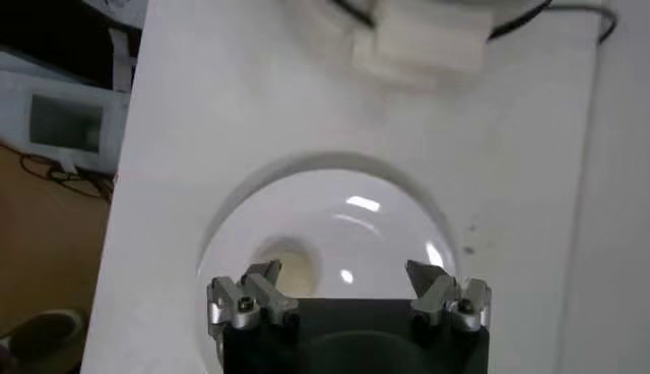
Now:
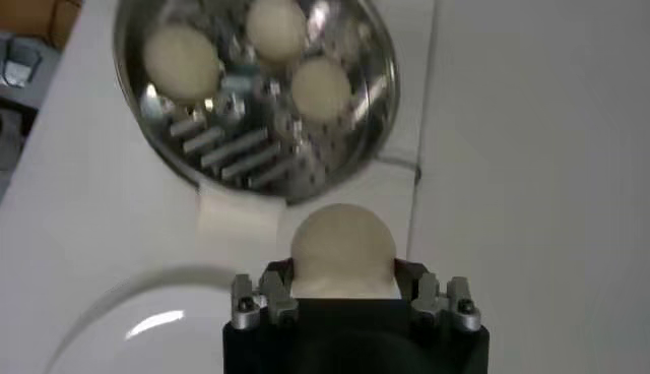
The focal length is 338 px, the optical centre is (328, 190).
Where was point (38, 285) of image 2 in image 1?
[182, 171]
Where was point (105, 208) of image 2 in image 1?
[234, 87]
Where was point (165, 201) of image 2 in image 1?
[295, 76]
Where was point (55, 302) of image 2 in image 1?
[201, 189]
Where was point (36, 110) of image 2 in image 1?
[138, 29]
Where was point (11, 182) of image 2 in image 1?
[140, 62]
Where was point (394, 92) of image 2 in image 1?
out of view
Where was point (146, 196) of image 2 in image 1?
[275, 71]
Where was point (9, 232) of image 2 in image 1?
[148, 116]
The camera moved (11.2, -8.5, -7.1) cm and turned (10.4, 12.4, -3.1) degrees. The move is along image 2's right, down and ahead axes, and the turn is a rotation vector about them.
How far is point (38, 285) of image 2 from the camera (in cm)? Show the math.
Same point in image 1: (182, 171)
Lens distortion: small
Without the rotation = (182, 171) rotated by (-10.4, -12.4, 3.1) degrees = (83, 223)
Shift in y = 223 - 285 = -62 px
Pixels from centre = 223 - 190 = 33 px
Depth = (focal length * move down - pixels from centre * move ahead) / shift = (338 * (-8.5) - 33 * (-7.1)) / (-62) = (-2873 - (-234.3)) / (-62) = -2638.7 / (-62) = 42.6 cm
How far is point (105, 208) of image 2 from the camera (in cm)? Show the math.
Same point in image 1: (234, 87)
Lens distortion: small
Without the rotation = (234, 87) rotated by (-10.4, -12.4, 3.1) degrees = (159, 138)
Shift in y = 138 - 208 = -70 px
Pixels from centre = 138 - 190 = -52 px
Depth = (focal length * move down - pixels from centre * move ahead) / shift = (338 * (-8.5) - (-52) * (-7.1)) / (-70) = (-2873 - 369.2) / (-70) = -3242.2 / (-70) = 46.3 cm
